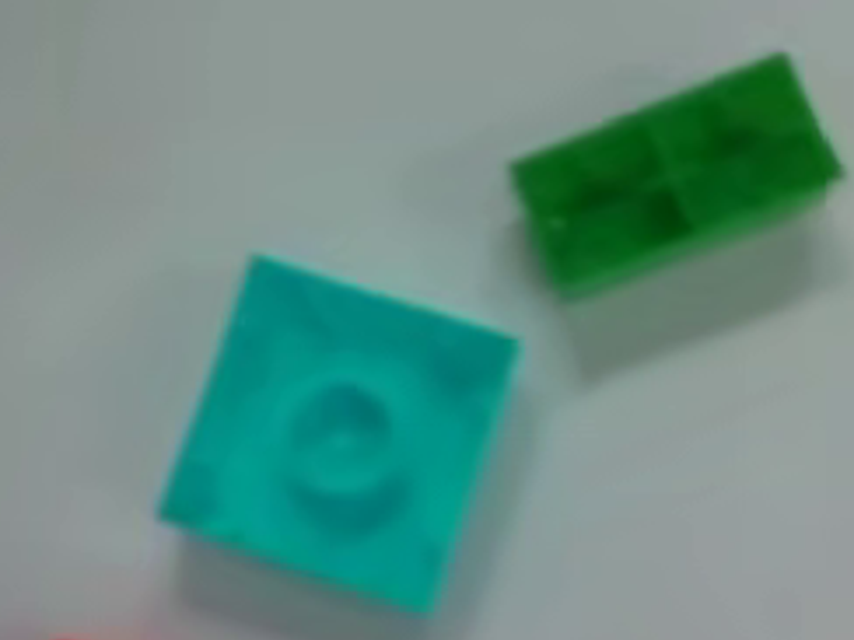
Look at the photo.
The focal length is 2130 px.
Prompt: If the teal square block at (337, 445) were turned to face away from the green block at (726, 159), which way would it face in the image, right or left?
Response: left

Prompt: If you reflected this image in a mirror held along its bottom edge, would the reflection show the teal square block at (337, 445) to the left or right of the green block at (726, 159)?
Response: left

